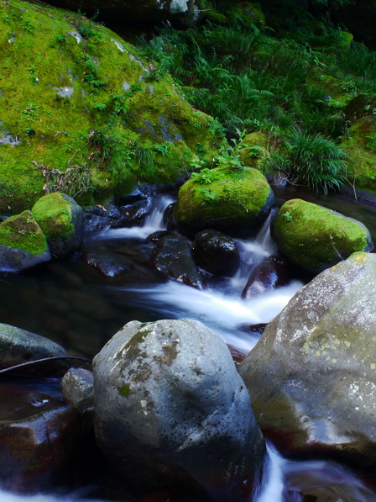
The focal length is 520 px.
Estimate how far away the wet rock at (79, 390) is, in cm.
353.9
